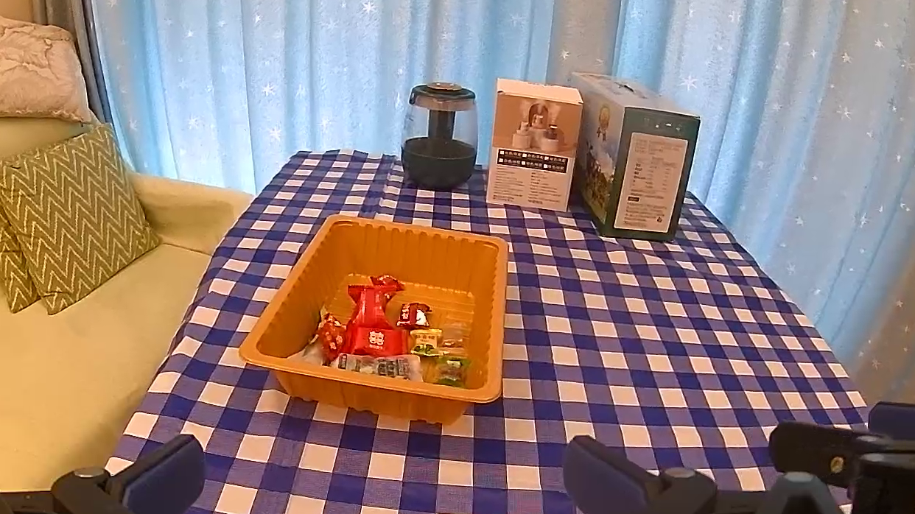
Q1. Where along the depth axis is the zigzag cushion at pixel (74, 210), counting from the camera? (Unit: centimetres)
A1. 114.7 cm.

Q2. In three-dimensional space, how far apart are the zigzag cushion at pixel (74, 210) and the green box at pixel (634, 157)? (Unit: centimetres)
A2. 118.0 cm.

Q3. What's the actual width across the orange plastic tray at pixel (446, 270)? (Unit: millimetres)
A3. 213 mm.

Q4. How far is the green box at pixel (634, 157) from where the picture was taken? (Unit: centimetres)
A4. 70.0 cm.

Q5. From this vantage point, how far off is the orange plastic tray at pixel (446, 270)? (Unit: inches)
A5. 25.1 in.

